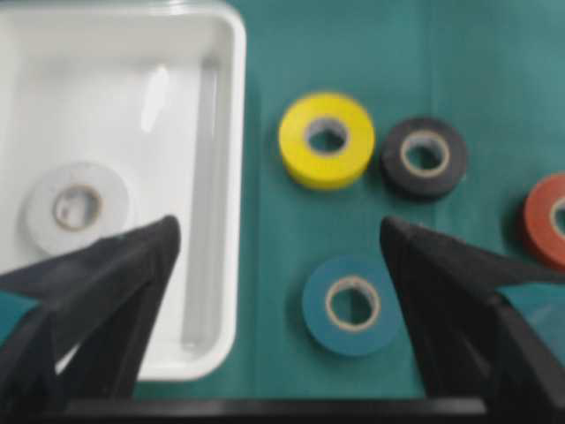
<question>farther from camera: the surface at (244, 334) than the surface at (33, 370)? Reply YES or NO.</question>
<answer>YES</answer>
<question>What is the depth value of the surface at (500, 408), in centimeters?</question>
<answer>9.6 centimetres</answer>
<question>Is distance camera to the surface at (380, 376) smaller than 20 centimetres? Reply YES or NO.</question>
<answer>NO</answer>
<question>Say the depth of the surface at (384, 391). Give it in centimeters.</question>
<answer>38.7 centimetres</answer>
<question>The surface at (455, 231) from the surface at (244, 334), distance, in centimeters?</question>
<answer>17.7 centimetres</answer>
